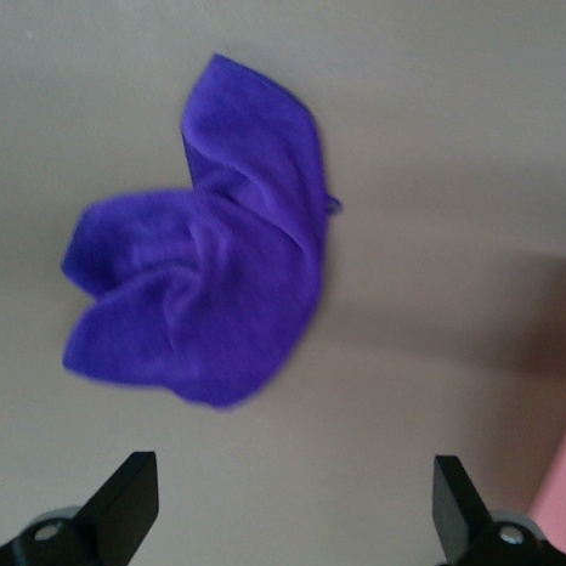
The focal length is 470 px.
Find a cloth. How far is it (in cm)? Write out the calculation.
Location: (202, 276)
Edge pixels: (149, 384), (270, 81)
Apparent span = sqrt((270 - 149)^2 + (384 - 81)^2) = 326 px
Actual span ≈ 22.4 cm
Depth = focal length * actual span / apparent span = 470 * 22.4 / 326 = 32.3 cm
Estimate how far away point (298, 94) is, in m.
0.282
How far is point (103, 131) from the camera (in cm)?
29.9
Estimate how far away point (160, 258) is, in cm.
32.0
